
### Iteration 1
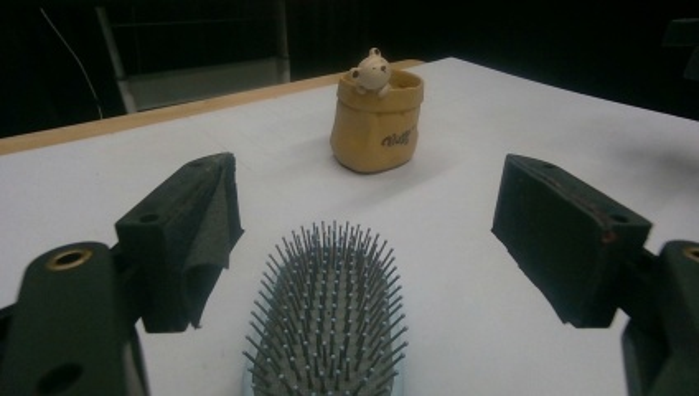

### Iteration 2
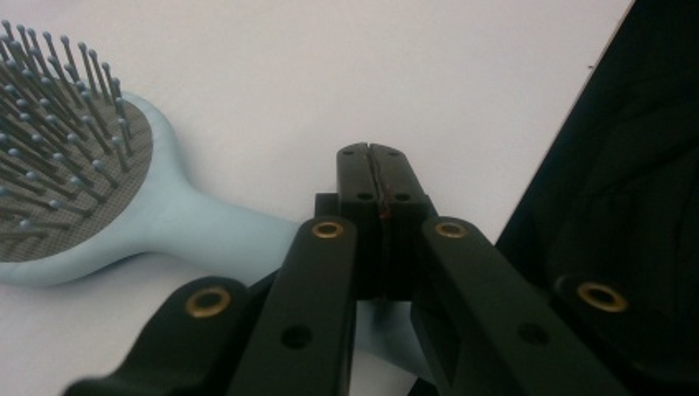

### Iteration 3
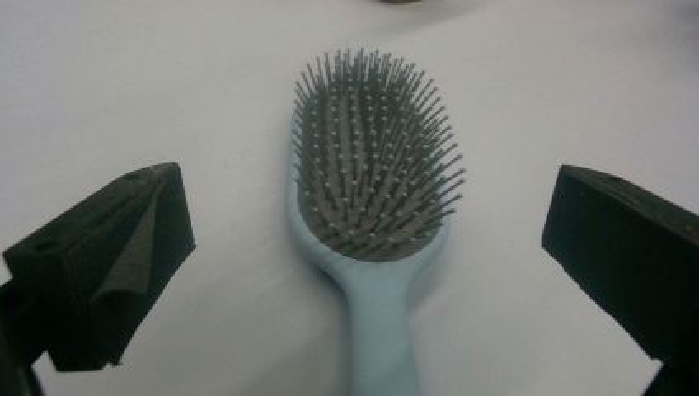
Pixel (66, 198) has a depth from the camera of 15.9 centimetres.
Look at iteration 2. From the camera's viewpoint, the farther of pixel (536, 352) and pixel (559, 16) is pixel (559, 16).
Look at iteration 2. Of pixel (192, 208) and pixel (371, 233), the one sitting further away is pixel (192, 208).
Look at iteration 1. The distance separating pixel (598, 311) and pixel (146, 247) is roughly 10.0 centimetres.
